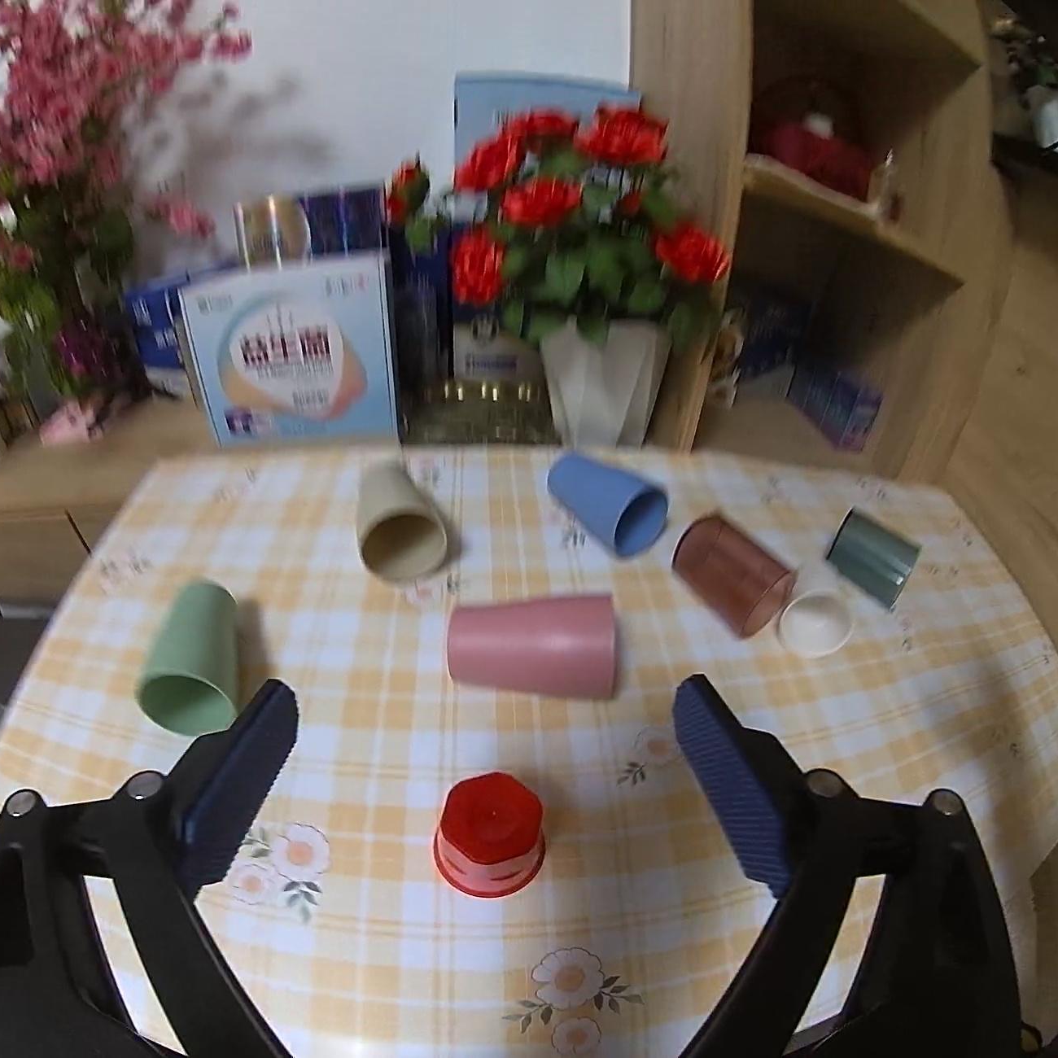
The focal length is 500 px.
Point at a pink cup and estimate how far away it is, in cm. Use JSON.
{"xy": [556, 648], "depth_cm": 30.1}
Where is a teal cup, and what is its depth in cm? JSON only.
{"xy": [185, 692], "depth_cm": 31.1}
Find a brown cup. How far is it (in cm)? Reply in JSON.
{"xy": [723, 563], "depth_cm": 37.3}
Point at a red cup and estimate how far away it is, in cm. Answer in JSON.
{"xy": [487, 850], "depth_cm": 20.0}
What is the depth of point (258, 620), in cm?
38.4
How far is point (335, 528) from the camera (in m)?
0.472
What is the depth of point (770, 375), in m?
0.793
